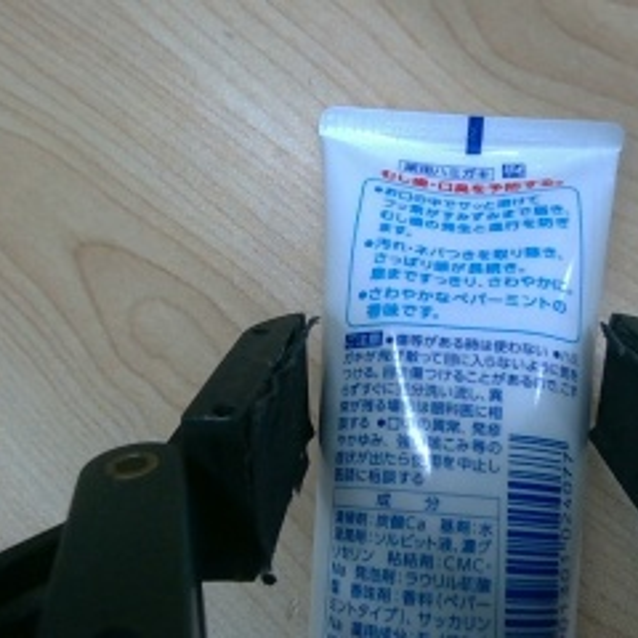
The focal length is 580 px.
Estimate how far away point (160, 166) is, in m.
0.13
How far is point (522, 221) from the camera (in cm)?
10.5
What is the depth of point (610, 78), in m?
0.13
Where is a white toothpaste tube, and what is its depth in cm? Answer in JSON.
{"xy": [469, 240], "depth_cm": 10.3}
